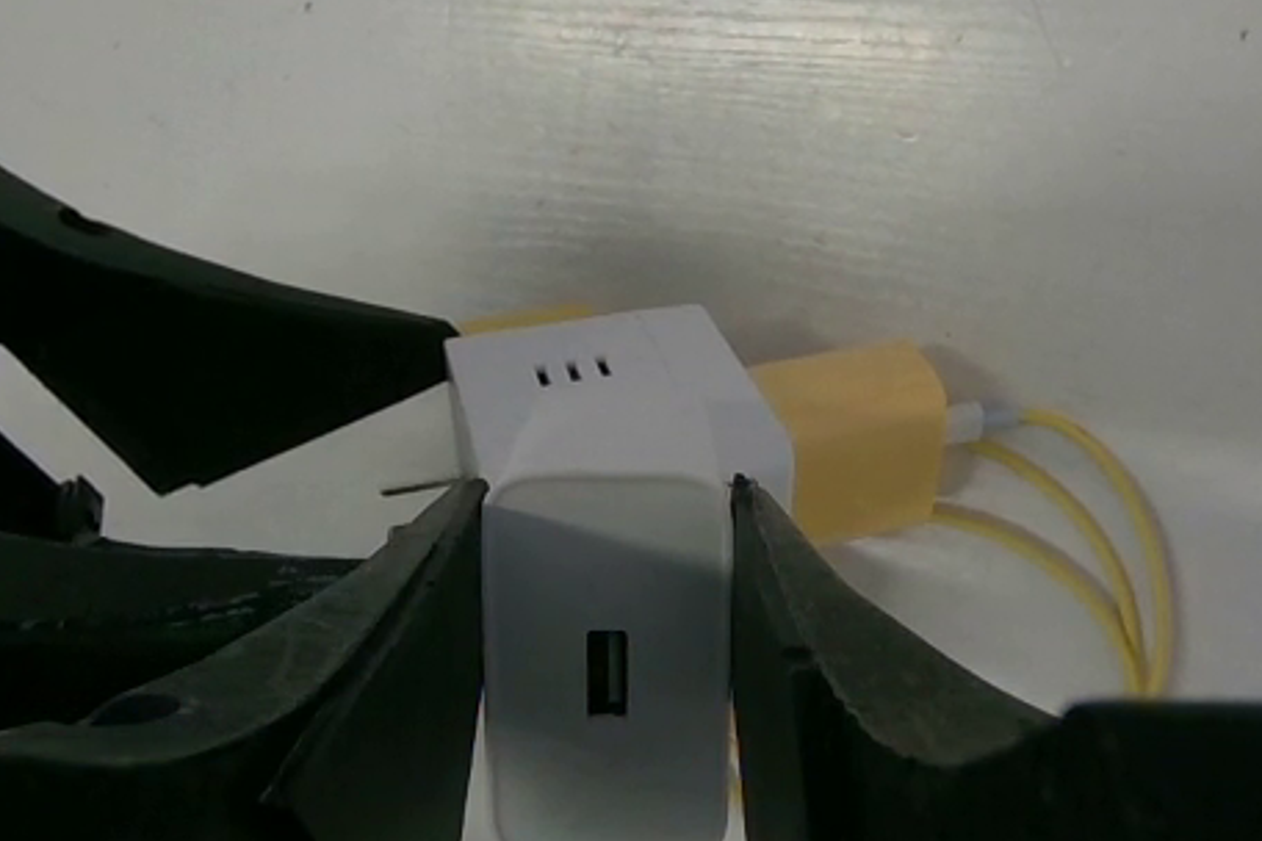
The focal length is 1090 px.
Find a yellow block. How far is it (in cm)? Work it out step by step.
Position in the image: (862, 410)
Edges: (841, 349), (877, 531)
Size in the image = √((877 − 841)² + (531 − 349)²) = 186 px
Physical size ≈ 4.2 cm
Depth = focal length × physical size / size in the image = 1090 × 4.2 / 186 = 24.6 cm
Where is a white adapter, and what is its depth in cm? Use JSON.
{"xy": [610, 430], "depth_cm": 19.6}
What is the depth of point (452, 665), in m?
0.118
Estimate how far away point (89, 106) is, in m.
0.384
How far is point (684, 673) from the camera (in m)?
0.149
